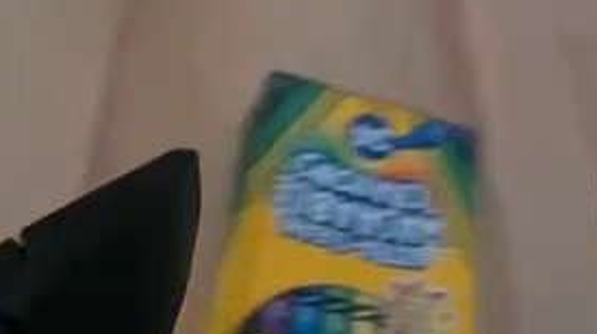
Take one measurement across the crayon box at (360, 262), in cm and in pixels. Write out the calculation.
Physical span: about 7.4 cm
Edges: (222, 262), (474, 262)
Apparent span = 474 - 222 = 252 px
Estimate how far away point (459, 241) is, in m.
0.211
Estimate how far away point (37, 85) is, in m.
0.223
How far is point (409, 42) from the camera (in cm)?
28.8
